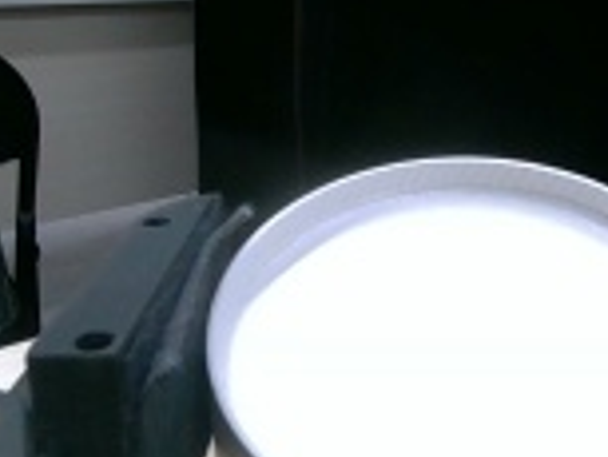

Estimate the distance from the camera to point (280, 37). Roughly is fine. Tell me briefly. Estimated at 151 cm.
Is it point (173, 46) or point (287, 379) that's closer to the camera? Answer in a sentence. Point (287, 379) is closer to the camera.
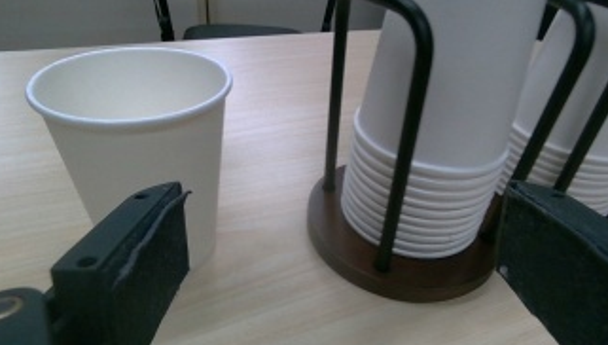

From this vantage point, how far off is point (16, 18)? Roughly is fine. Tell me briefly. Roughly 127 cm.
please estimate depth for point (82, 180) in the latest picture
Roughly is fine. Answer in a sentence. Point (82, 180) in the latest picture sits about 16 cm away.
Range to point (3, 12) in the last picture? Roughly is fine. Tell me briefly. 125 cm from the camera.
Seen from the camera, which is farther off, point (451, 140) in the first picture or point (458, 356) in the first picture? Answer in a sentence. I think point (451, 140) in the first picture.
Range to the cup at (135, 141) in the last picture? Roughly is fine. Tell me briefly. 14 cm, roughly.
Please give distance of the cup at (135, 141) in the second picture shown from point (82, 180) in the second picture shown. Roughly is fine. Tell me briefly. Around 3 cm, point to point.
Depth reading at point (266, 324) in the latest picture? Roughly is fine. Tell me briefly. Depth: 18 cm.
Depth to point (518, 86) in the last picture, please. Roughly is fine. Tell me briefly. About 17 cm.
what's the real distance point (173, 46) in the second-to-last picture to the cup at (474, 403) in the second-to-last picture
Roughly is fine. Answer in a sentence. They're about 173 cm apart.
